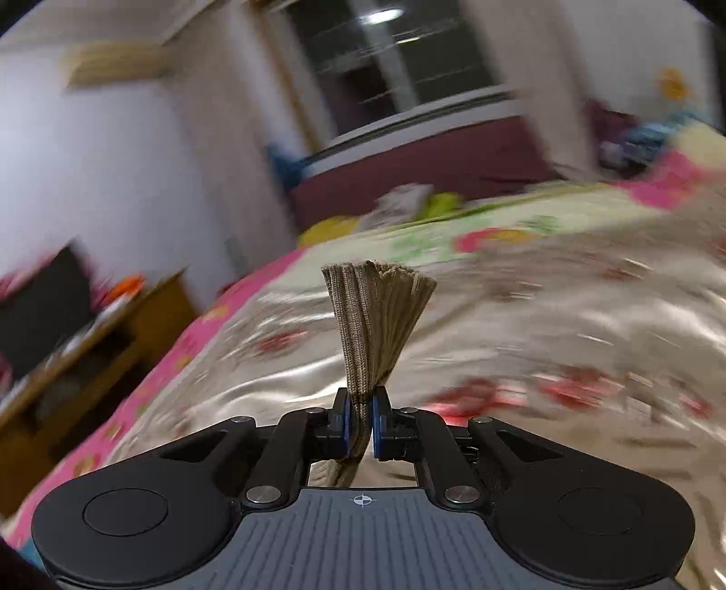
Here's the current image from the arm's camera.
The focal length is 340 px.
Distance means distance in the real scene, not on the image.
Q: Quick check: how far is the point at (x=527, y=154) from the point at (x=168, y=120)?
A: approx. 8 ft
Q: What distance separates the point at (x=168, y=120) from the camera?
A: approx. 6 ft
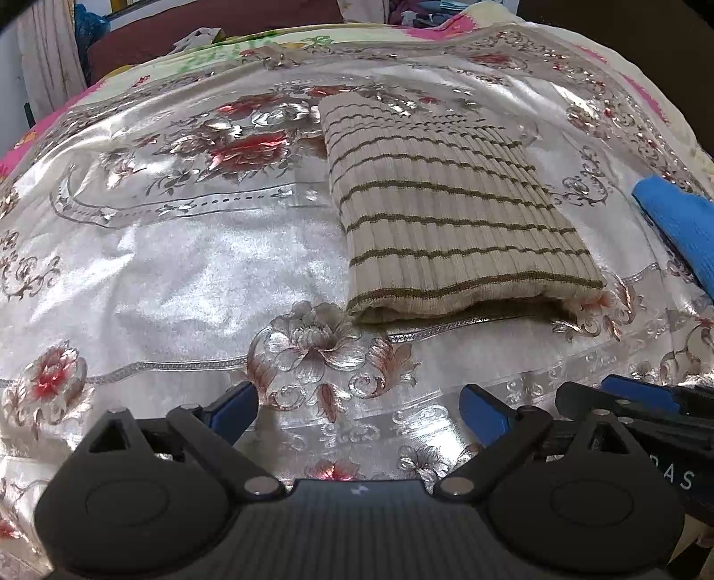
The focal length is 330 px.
Q: What distance separates the point at (x=602, y=154) from the camera?
A: approx. 1 ft
